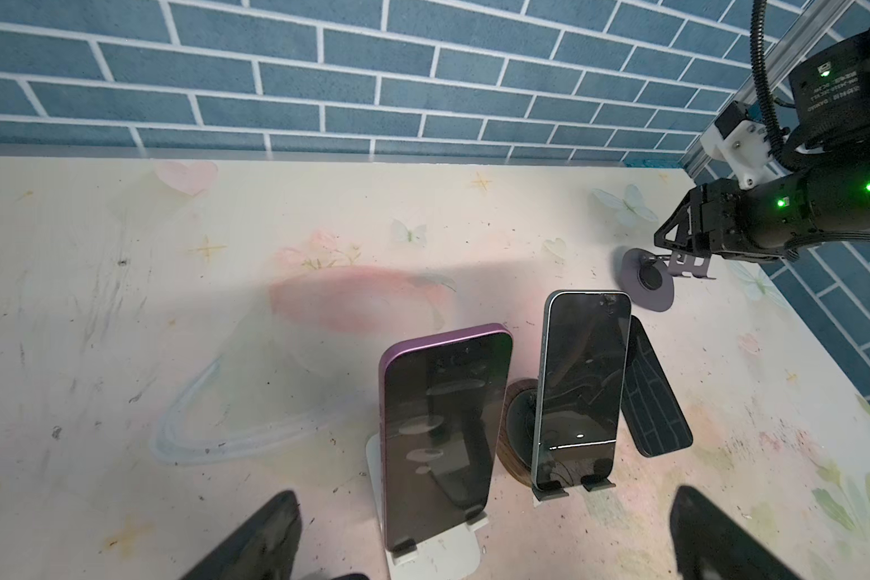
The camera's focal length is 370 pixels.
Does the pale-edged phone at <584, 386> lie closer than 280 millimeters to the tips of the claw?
Yes
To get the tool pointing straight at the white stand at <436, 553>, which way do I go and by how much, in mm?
35 millimeters left and 203 millimeters down.
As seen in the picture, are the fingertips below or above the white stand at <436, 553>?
In the picture, the fingertips are above the white stand at <436, 553>.
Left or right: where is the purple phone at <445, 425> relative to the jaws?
Looks like left.
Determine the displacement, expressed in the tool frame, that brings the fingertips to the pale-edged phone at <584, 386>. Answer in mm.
You'd move 75 millimeters right, 105 millimeters down and 155 millimeters forward.
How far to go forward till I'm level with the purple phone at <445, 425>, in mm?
Something like 85 millimeters.
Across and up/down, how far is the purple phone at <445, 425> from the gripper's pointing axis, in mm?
The alignment correction needed for the purple phone at <445, 425> in the tool frame is 21 millimeters left and 68 millimeters down.
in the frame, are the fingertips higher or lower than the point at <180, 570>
The fingertips are higher in the frame.
